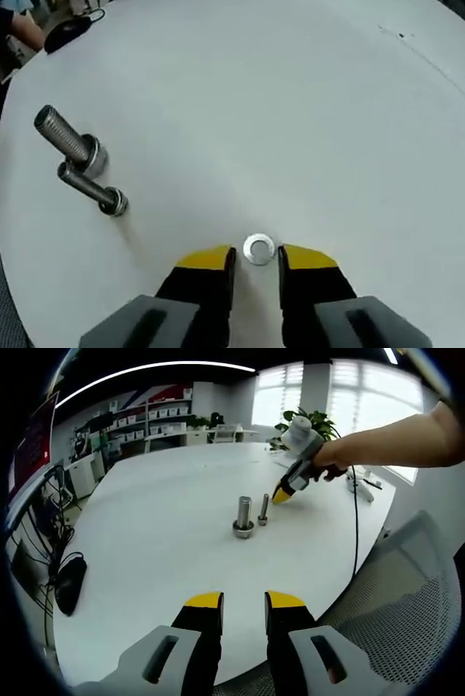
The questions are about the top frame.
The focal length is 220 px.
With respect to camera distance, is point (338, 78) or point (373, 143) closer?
point (373, 143)

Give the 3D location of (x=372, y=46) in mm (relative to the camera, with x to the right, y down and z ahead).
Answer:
(168, -149, 197)

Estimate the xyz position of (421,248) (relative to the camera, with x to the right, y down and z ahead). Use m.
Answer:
(0.133, 0.060, 0.112)

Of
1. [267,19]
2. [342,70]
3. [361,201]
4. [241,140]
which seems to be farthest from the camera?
[267,19]

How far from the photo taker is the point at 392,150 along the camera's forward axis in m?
0.14

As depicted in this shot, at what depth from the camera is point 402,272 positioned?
108 millimetres

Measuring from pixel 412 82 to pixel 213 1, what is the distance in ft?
0.97

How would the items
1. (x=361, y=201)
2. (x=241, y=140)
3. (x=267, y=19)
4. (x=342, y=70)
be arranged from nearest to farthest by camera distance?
(x=361, y=201)
(x=241, y=140)
(x=342, y=70)
(x=267, y=19)

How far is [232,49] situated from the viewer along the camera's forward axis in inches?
7.95

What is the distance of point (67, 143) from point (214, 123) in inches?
4.40

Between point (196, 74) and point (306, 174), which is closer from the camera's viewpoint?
point (306, 174)

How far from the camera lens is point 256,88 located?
0.18 meters

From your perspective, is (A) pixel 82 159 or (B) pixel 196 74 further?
(B) pixel 196 74

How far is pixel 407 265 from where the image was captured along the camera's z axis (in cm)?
11.0

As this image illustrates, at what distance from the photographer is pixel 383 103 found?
163mm

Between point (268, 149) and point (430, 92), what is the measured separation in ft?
0.69

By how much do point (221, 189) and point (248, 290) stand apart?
0.217 feet

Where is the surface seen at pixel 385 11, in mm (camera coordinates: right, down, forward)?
(266, -276, 242)

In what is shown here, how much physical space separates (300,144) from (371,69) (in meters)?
0.13

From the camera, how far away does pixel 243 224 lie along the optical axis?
135 mm

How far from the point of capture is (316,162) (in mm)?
147

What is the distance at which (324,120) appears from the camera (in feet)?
0.53

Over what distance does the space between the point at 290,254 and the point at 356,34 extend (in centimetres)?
27.1
